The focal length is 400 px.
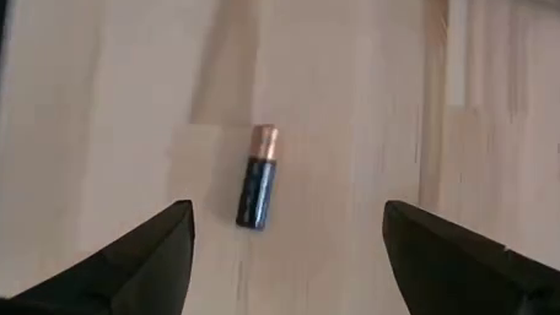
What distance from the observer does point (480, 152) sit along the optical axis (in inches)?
7.81

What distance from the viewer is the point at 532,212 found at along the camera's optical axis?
0.197m

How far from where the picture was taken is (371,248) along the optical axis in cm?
19.5

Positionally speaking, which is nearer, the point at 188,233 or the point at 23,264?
the point at 188,233

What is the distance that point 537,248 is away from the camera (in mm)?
196

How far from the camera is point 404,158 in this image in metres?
0.198

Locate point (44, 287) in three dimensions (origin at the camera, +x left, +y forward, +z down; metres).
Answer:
(0.037, 0.061, 0.021)

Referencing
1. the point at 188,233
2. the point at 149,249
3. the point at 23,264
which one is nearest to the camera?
the point at 149,249

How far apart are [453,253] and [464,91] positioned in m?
0.145

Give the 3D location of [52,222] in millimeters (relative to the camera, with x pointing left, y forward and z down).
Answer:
(115, 195, 33)

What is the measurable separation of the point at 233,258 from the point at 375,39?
129 mm

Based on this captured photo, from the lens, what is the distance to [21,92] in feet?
0.653

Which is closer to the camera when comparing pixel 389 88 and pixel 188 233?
pixel 188 233

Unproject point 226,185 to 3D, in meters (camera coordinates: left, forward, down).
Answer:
(0.027, 0.196, 0.014)

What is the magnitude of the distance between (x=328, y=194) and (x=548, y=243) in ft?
0.347

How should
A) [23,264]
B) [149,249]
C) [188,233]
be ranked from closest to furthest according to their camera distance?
1. [149,249]
2. [188,233]
3. [23,264]

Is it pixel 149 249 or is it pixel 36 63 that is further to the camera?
pixel 36 63

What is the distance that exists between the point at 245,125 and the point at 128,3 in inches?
3.55

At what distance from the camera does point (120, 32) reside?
201 mm

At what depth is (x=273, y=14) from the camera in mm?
202

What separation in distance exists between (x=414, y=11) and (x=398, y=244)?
0.146 meters

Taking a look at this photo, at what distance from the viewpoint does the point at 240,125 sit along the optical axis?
19.8 cm

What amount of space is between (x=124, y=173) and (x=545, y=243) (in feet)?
0.677
